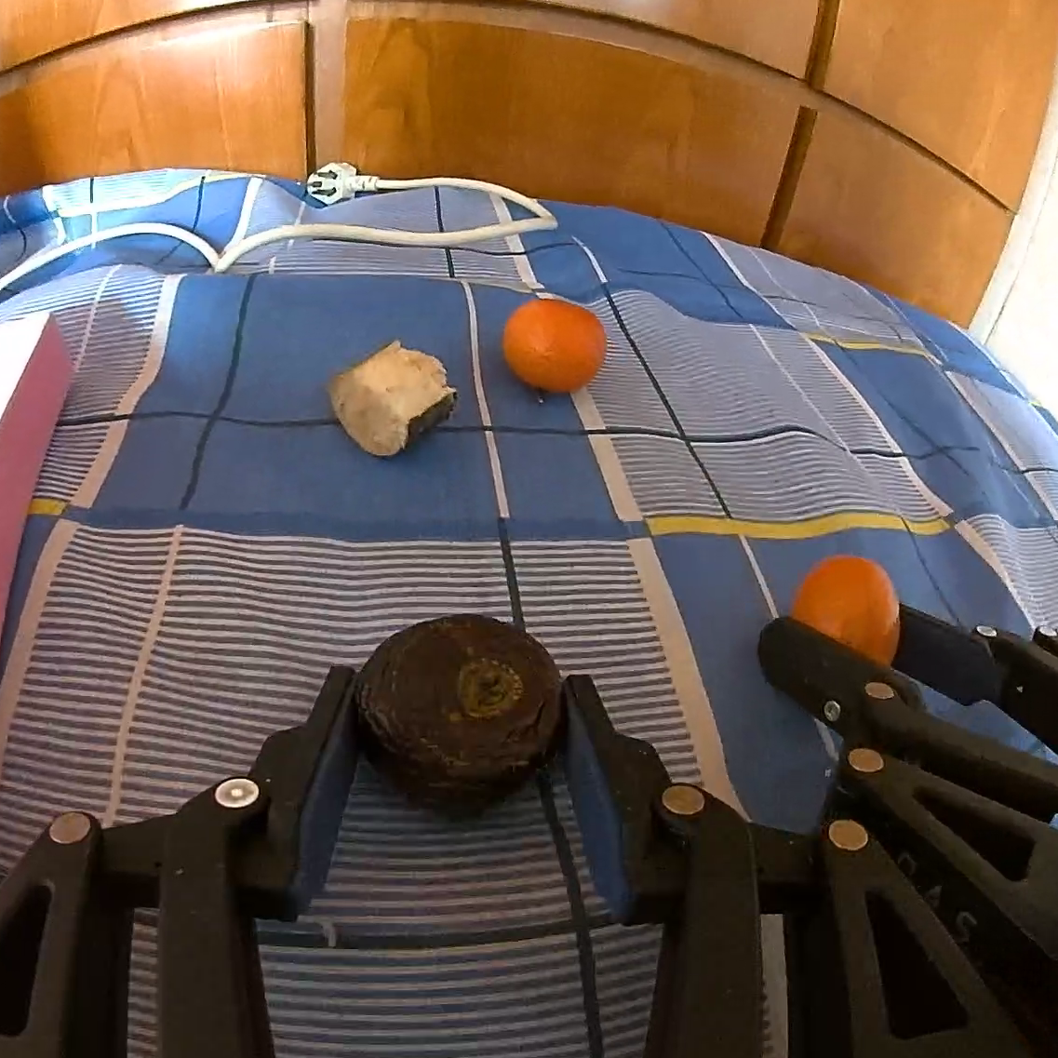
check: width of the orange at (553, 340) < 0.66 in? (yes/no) no
